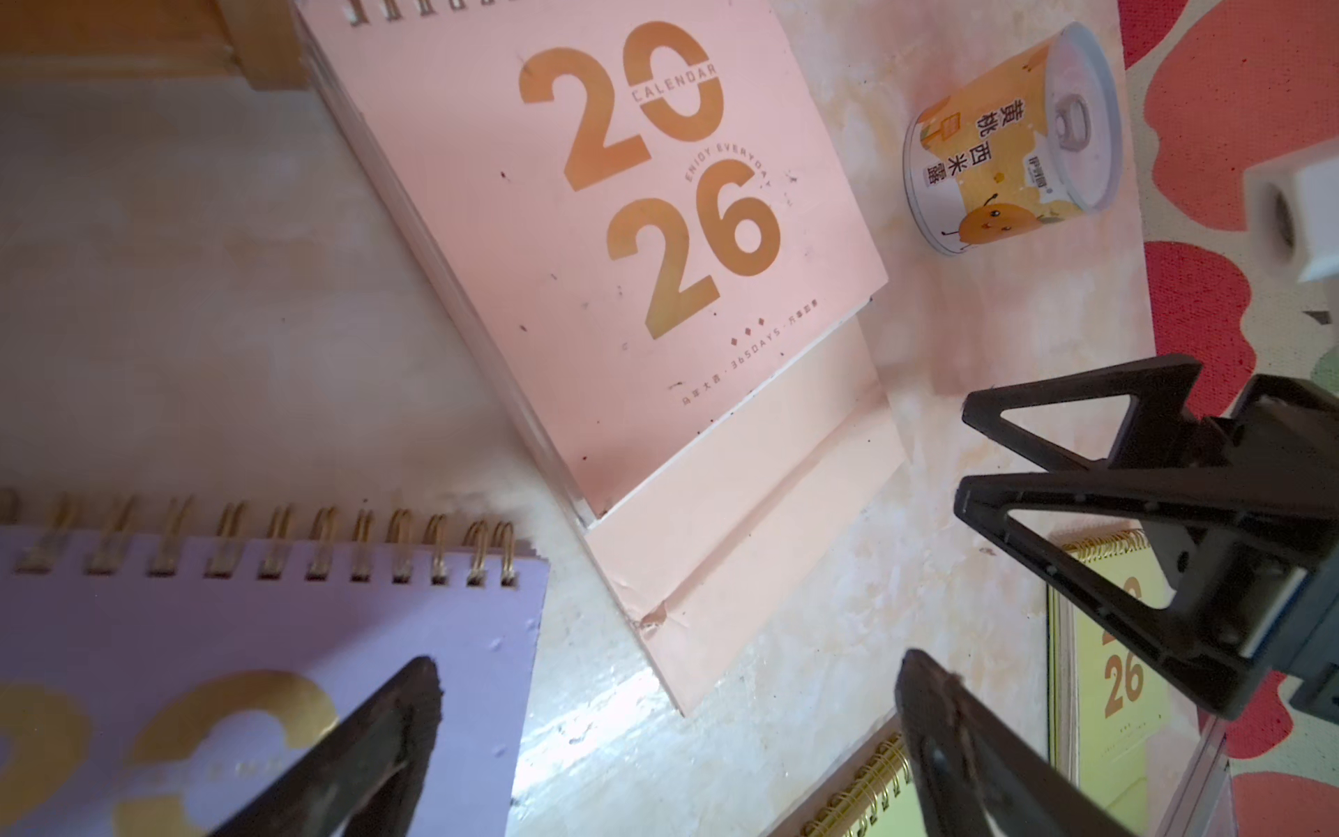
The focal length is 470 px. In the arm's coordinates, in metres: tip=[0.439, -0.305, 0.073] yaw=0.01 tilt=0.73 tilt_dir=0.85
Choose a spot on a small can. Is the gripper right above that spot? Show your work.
Small can: at (1011, 152)
Where the gripper would land: (566, 592)
Gap right in the image ≈ 0.180 m
Gap up in the image ≈ 0.157 m
Image right, in the arm's axes = (cos(yaw), sin(yaw)) = (cos(0.01), sin(0.01)) = (1.000, 0.010)
Image up, in the arm's axes = (-sin(yaw), cos(yaw)) = (-0.010, 1.000)
Move = gap right · image right + gap up · image up = 0.180 · (1.000, 0.010) + 0.157 · (-0.010, 1.000) = (0.178, 0.159) m
New position = tip + move = (0.439, -0.305) + (0.178, 0.159) = (0.617, -0.146) m
Length of the move = √(0.178² + 0.159²) = 0.239 m
Lined up (within 0.02 m)? 0.239 ≥ 0.02, so no
